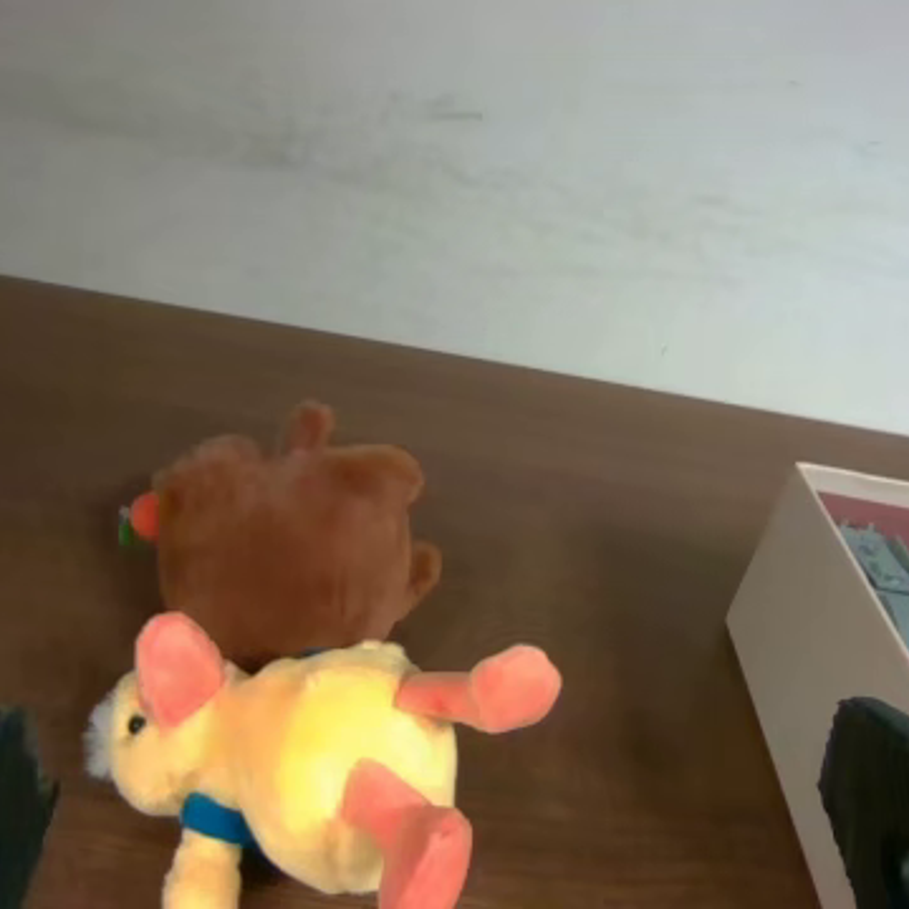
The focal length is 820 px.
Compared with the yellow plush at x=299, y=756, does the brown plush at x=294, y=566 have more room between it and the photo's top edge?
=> No.
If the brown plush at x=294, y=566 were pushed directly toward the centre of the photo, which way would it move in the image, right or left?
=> Right.
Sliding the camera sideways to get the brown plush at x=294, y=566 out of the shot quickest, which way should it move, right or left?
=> Right.
